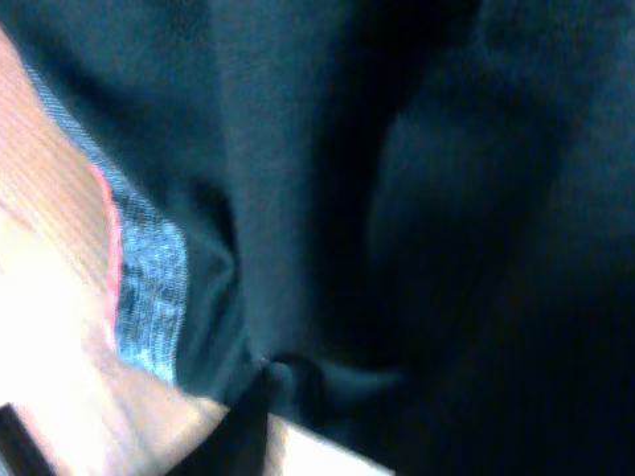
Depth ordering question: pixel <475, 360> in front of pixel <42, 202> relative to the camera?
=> Yep.
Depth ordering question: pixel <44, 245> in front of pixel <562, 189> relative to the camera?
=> Nope.
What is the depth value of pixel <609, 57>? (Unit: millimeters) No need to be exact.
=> 60 millimetres.
